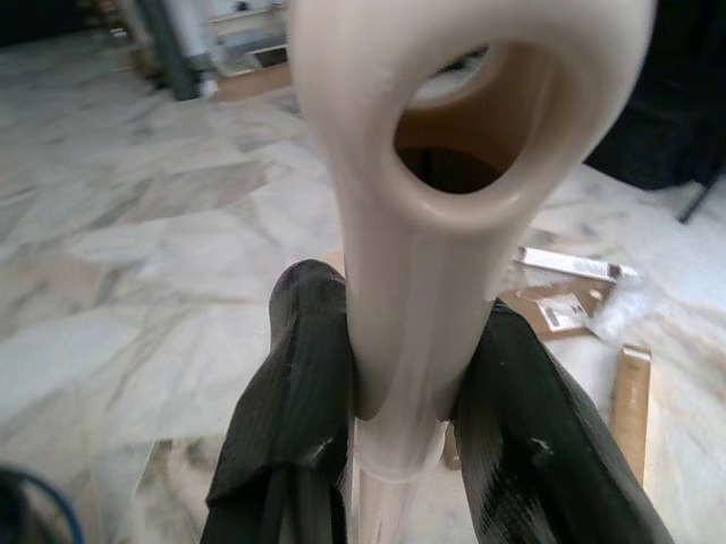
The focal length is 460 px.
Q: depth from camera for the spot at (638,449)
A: ~74.8 cm
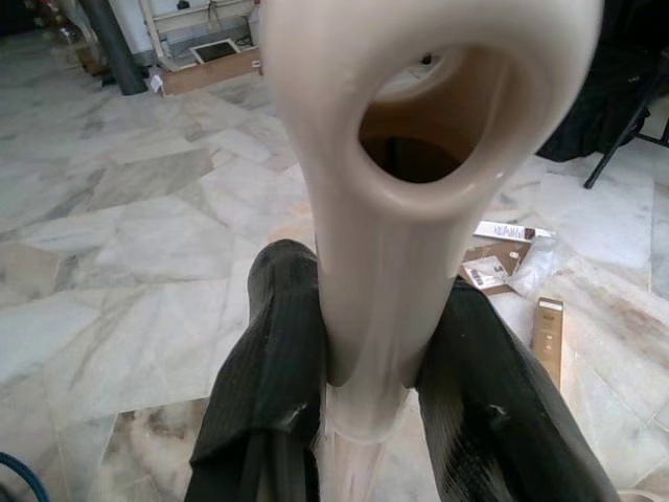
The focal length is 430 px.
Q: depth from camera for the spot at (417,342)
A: ~7.3 cm
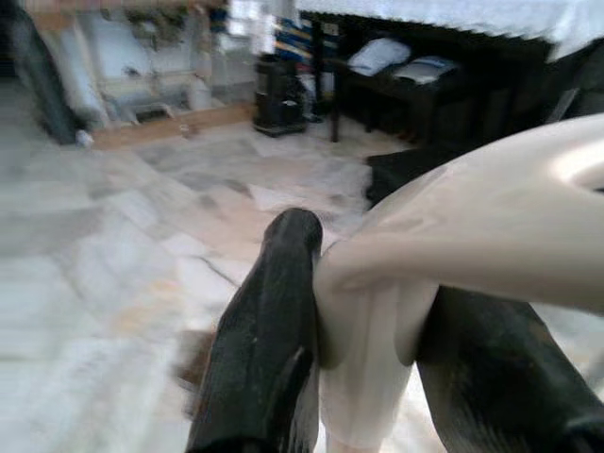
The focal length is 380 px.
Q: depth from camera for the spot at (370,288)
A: ~6.4 cm
